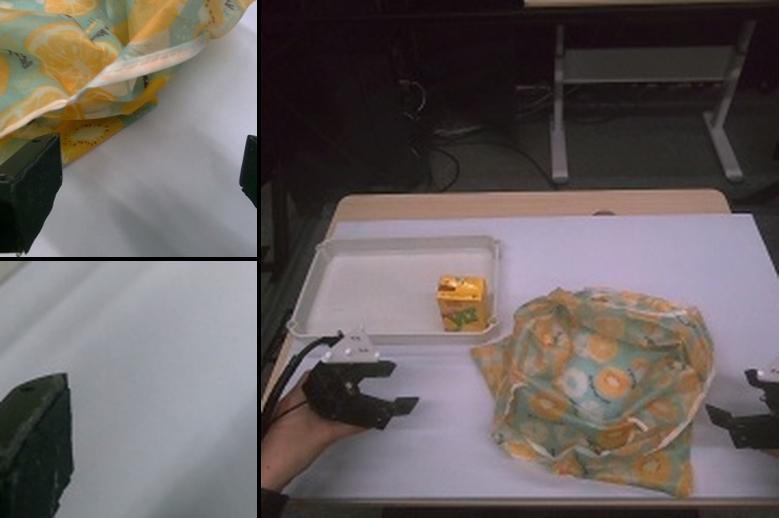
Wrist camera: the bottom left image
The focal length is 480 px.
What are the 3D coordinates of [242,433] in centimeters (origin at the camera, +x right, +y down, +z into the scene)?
(3.8, 1.5, 15.6)

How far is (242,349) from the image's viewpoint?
167 millimetres

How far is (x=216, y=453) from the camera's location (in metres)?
0.154

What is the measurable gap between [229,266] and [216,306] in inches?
0.73

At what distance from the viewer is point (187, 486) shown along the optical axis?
15.1cm

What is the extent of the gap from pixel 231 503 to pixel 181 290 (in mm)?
79

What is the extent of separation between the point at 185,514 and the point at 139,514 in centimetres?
1.4

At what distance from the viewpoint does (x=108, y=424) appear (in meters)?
0.159

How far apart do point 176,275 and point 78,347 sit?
0.047m

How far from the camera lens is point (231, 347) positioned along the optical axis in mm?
167

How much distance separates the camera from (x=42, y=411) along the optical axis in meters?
0.086

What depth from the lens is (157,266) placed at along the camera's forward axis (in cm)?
18.0

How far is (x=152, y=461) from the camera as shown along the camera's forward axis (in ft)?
0.505

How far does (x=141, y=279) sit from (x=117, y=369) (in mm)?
37

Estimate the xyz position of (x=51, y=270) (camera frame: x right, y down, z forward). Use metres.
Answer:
(-0.028, -0.044, 0.181)

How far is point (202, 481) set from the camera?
0.496 feet

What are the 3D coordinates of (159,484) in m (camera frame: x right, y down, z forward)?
(0.010, 0.030, 0.152)
